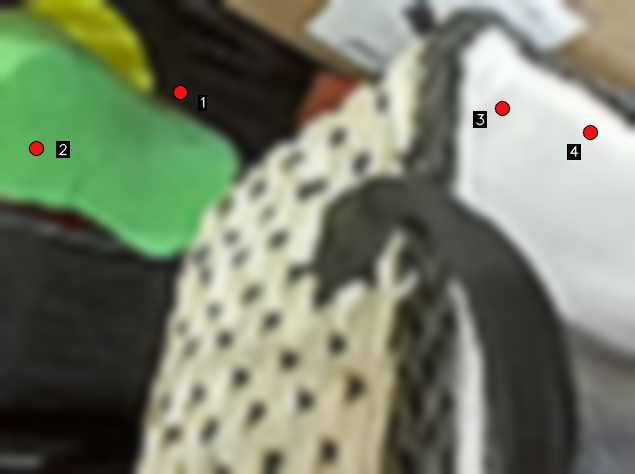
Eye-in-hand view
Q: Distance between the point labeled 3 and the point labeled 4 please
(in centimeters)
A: 3.9
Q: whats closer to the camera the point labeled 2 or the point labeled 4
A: point labeled 4
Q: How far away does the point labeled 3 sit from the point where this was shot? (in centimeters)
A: 26.5
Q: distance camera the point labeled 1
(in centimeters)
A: 84.8
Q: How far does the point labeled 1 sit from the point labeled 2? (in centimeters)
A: 37.6
